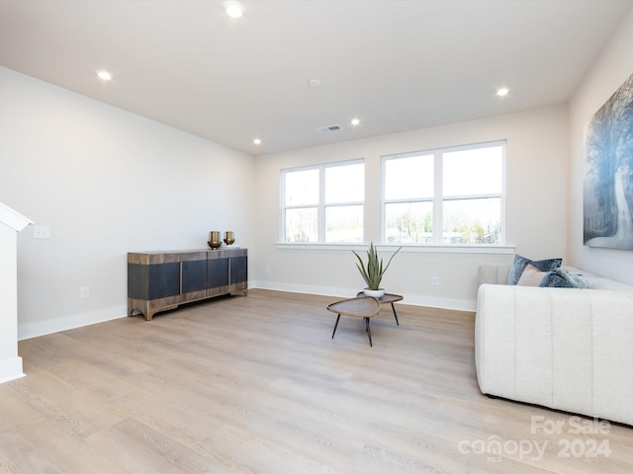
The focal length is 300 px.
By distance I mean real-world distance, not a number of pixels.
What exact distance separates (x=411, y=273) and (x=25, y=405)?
405 cm

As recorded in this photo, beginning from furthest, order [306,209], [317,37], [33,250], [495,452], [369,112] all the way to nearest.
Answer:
1. [306,209]
2. [369,112]
3. [33,250]
4. [317,37]
5. [495,452]

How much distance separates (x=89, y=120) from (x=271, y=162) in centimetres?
281

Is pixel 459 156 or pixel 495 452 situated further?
pixel 459 156

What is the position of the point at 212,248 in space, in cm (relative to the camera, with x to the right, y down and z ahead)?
(-160, 17, 461)

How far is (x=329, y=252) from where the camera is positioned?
16.5 feet

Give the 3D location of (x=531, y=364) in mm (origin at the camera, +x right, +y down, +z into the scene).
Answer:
(1213, 722, 1691)

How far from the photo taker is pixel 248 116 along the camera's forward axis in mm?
3830

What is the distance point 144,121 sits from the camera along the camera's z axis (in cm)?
391

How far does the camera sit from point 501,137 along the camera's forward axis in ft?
12.6

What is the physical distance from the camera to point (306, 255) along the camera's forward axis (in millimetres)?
5230

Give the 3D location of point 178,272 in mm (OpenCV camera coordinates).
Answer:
(-1755, 447, 3816)

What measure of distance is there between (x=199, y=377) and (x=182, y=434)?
62 centimetres

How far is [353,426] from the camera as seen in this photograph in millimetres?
1547

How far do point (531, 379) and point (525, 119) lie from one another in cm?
332

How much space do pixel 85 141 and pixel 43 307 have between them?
71.3 inches

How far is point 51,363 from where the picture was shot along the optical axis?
2295mm

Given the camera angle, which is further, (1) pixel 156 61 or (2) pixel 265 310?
(2) pixel 265 310

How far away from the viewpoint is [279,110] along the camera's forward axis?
3656mm

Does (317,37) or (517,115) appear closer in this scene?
(317,37)

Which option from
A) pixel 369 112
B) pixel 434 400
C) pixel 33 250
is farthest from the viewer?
pixel 369 112

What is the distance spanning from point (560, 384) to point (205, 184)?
15.4 feet

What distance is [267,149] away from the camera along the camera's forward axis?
17.6 feet
